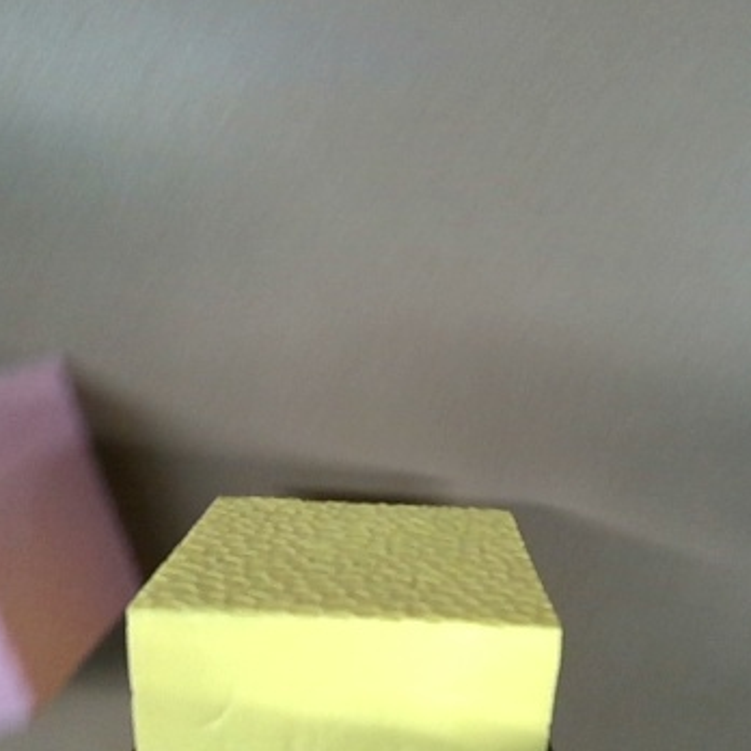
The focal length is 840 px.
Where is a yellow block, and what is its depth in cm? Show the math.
Location: (346, 661)
Edges: (134, 730), (547, 730)
Span in the image = 547 − 134 = 413 px
Actual span ≈ 5.7 cm
Depth = focal length × actual span / span in the image = 840 × 5.7 / 413 = 11.6 cm
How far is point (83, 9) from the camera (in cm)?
17.4
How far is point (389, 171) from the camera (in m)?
0.179
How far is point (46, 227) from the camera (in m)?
0.186
